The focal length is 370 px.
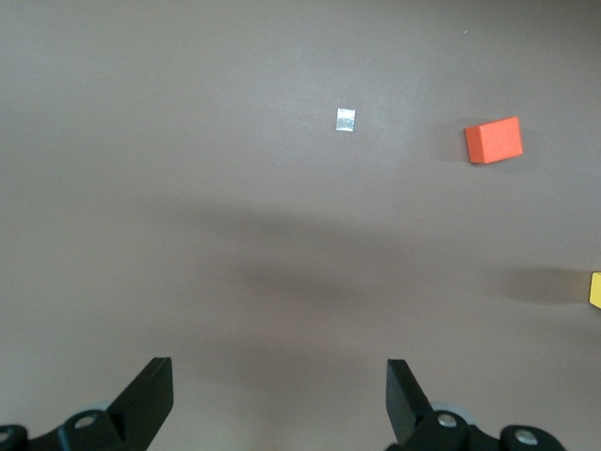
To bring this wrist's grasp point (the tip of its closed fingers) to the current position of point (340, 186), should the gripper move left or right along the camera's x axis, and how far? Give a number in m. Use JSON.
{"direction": "right", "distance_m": 0.064}

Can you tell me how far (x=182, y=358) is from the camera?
59.8cm

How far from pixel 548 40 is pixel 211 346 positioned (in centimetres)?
65.7

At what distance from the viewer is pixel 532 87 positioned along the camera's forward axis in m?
0.492

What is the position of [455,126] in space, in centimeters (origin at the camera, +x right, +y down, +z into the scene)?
(21.3, -14.4, 50.6)

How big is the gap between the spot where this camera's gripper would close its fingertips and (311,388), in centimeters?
48.2

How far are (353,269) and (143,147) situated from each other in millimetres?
359

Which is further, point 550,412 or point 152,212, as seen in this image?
point 550,412

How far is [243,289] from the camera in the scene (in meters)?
0.569

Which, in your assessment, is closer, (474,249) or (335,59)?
(335,59)

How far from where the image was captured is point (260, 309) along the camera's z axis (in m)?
0.575

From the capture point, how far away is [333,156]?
0.521 metres

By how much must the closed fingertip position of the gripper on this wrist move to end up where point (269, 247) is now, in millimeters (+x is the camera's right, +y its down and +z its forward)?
(-42, -35, 388)

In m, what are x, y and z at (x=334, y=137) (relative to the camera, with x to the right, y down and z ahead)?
(0.044, -0.130, 0.515)

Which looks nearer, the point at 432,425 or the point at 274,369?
the point at 432,425

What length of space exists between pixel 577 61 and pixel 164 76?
55.9 centimetres

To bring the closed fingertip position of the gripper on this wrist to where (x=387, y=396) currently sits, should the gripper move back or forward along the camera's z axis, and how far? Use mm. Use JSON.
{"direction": "back", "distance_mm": 18}

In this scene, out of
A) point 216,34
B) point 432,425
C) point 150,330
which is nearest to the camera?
point 432,425

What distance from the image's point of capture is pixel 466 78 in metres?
0.492

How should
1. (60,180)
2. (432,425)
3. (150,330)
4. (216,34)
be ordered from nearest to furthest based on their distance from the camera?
(432,425) < (216,34) < (60,180) < (150,330)

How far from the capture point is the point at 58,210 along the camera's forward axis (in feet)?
1.809

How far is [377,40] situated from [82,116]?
0.430 m

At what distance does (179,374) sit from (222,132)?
40.0cm

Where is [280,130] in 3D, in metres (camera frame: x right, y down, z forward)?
(-0.033, -0.141, 0.515)

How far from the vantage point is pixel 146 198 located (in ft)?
1.781

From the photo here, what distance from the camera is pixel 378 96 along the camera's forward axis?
0.501 metres

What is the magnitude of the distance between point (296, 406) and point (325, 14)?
0.600 metres
